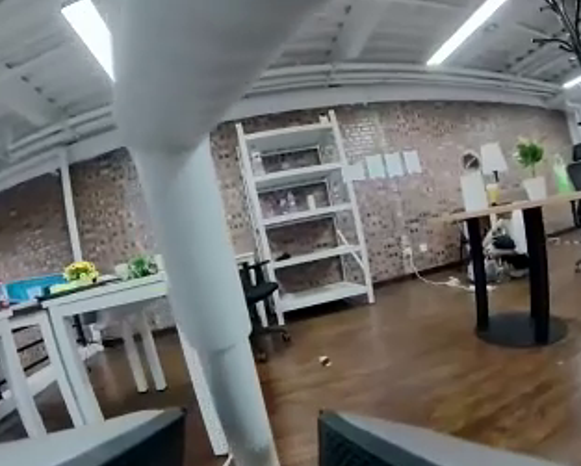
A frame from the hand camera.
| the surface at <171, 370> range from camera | 1.86 meters |
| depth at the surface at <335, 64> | 3.06 meters |
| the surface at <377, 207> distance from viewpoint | 3.58 meters |
